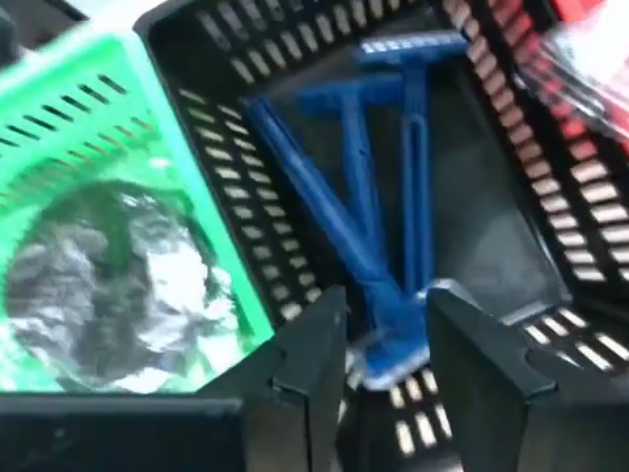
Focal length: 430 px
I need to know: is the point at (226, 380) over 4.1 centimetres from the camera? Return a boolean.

true

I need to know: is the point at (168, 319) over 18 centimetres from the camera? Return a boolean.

false

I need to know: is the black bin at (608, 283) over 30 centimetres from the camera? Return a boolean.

false

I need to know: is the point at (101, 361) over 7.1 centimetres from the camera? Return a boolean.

true

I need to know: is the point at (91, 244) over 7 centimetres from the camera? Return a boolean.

true

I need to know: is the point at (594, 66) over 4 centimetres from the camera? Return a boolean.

true

